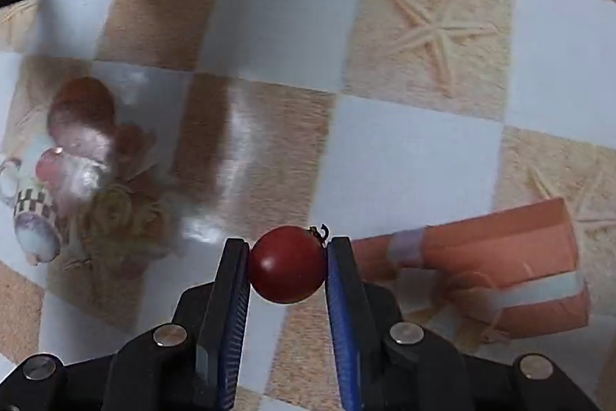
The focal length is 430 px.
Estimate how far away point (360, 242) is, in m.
0.16
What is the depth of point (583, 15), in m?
0.14
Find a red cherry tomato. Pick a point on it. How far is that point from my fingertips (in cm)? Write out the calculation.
Where the fingertips would meet: pixel (288, 262), depth ≈ 12.9 cm
Red cherry tomato: pixel (288, 264), depth ≈ 10.8 cm
Forward = object depth - fingertip depth = 10.8 - 12.9 = -2.1 cm
Right of the fingertips ≈ 0.0 cm
Down from the fingertips ≈ -0.5 cm
Total distance = sqrt(forward^2 + right^2 + down^2) = sqrt((-2.1)^2 + 0.0^2 + (-0.5)^2) = 2.2 cm
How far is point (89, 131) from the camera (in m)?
0.21
